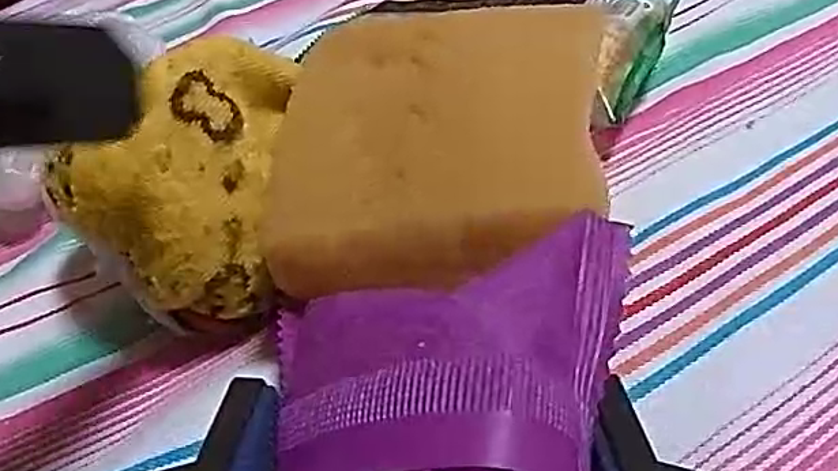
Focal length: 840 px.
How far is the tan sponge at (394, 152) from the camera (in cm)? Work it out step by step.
Real span ≈ 5.7 cm
Edge pixels: (271, 159), (594, 143)
Apparent span = √((594 − 271)² + (159 − 143)²) = 323 px
Distance = focal length × real span ÷ apparent span = 840 × 5.7 ÷ 323 = 14.8 cm
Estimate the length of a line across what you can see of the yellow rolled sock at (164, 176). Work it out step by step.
Real span ≈ 5.2 cm
Edge pixels: (149, 311), (180, 45)
Apparent span = √((180 − 149)² + (311 − 45)²) = 268 px
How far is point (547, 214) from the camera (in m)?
0.129
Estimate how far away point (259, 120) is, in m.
0.157
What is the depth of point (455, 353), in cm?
10.1
